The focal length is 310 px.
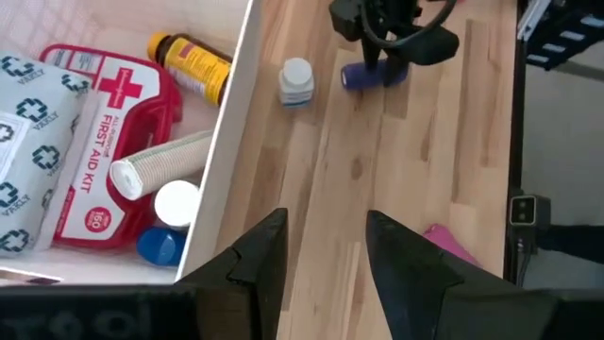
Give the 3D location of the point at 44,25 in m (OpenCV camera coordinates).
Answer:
(-0.335, -0.190, 0.390)

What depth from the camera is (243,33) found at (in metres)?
0.276

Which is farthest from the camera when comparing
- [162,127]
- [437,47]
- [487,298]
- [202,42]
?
[202,42]

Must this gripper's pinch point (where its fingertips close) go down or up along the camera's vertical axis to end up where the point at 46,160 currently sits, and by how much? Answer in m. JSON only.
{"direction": "up", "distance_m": 0.031}

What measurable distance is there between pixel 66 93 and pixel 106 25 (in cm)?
23.3

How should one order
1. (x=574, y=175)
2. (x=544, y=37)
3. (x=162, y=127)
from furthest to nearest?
(x=574, y=175) → (x=544, y=37) → (x=162, y=127)

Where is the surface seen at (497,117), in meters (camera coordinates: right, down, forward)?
(0.332, -0.094, 0.519)

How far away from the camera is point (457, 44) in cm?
35.6

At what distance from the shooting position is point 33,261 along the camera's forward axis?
28.9cm

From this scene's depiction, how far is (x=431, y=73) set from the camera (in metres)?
0.524

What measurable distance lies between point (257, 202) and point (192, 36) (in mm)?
273

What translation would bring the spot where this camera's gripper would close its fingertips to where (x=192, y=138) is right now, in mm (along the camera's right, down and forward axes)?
(-151, -62, 276)

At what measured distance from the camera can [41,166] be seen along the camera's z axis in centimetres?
29.7

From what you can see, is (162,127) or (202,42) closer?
(162,127)

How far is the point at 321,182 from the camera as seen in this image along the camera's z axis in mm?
473

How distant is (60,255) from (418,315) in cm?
38.5

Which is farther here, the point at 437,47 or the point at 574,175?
the point at 574,175

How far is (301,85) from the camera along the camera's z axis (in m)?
0.419

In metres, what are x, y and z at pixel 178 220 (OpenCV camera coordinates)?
(-0.136, 0.052, 0.330)

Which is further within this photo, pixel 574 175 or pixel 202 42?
pixel 574 175

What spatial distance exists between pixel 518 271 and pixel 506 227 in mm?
68

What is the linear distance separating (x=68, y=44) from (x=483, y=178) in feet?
2.075

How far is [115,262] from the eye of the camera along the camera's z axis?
33.9 centimetres

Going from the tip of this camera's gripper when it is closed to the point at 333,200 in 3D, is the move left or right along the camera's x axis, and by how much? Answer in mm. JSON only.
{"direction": "right", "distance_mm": 35}

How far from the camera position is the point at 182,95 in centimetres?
47.0

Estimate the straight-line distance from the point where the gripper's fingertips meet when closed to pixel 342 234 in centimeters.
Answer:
36.2

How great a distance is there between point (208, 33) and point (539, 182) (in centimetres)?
156.2
